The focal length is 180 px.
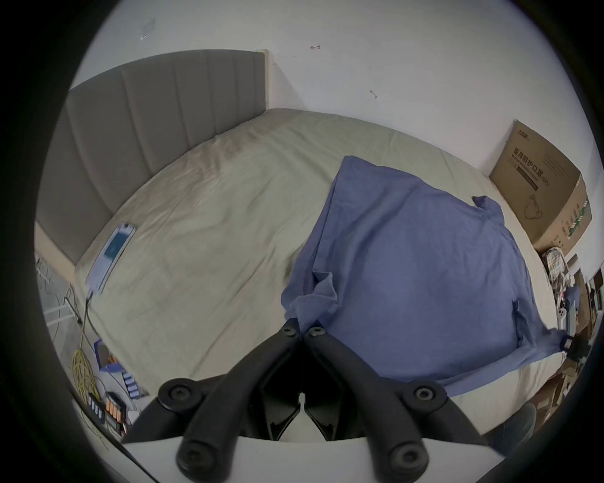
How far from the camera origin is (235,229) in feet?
0.851

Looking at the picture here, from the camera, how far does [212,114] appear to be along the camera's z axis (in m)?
0.493

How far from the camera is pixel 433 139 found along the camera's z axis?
737 millimetres

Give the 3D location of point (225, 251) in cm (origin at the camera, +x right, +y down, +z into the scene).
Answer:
(-10.7, 1.3, 23.4)

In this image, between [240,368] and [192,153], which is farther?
[192,153]

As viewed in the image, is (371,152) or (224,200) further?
(371,152)

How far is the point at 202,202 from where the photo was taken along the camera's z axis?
296 millimetres

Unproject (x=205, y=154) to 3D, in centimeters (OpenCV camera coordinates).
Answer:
(-27.9, -25.3, 42.4)

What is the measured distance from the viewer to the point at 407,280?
210mm

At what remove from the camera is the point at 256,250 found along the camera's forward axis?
238 millimetres

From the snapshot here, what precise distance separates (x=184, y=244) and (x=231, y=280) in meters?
0.106

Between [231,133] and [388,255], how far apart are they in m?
0.650

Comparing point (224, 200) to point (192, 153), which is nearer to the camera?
point (224, 200)

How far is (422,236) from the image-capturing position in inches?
10.13

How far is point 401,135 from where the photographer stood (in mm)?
708

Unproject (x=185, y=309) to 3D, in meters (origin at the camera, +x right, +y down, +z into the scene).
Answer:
(-0.142, 0.082, 0.177)

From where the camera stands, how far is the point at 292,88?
2.518ft

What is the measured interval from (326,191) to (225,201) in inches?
7.47

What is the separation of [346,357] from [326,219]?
0.722 feet

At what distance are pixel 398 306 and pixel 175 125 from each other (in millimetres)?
681

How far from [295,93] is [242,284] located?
107.4 centimetres

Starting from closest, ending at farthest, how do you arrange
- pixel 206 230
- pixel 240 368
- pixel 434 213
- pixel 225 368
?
pixel 240 368, pixel 225 368, pixel 206 230, pixel 434 213

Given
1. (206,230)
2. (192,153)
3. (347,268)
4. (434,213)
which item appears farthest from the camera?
(192,153)
